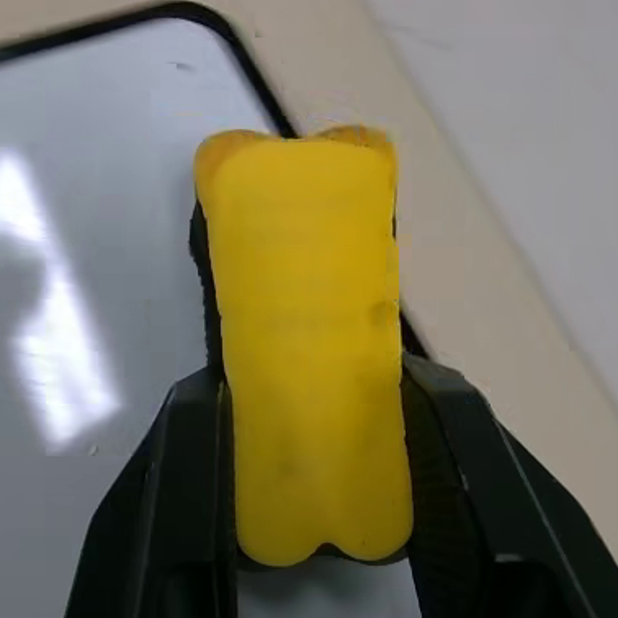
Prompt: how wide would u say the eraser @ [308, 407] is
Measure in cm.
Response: 2.6 centimeters.

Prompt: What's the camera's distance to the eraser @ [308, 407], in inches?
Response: 3.4 inches.

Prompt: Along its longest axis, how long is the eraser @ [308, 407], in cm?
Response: 6.1 centimeters.

